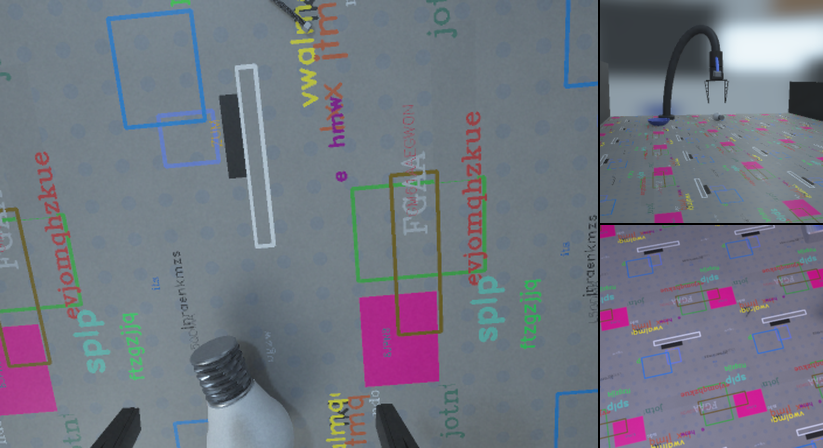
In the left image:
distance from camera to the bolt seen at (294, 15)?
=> 209 millimetres
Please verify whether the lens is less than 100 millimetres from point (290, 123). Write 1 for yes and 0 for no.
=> 0
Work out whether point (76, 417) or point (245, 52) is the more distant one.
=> point (76, 417)
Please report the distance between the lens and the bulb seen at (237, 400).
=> 216 millimetres
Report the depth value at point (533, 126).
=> 222 millimetres
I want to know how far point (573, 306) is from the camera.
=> 240 millimetres
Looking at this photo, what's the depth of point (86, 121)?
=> 223 millimetres
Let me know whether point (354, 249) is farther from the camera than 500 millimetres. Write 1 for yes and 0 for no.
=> 0
